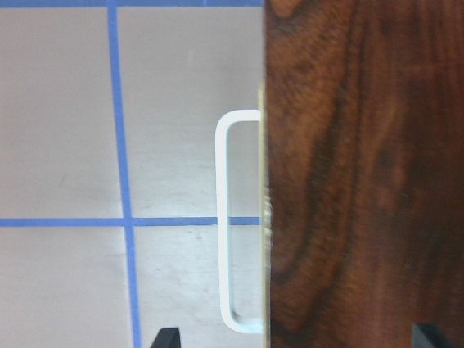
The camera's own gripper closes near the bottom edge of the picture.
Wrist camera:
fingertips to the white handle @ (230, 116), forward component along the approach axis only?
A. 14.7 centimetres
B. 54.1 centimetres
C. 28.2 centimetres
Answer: C. 28.2 centimetres
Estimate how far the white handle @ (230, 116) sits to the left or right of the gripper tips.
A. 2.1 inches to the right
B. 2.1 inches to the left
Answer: B. 2.1 inches to the left
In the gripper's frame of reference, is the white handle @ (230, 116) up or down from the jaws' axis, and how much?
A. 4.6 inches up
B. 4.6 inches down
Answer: A. 4.6 inches up
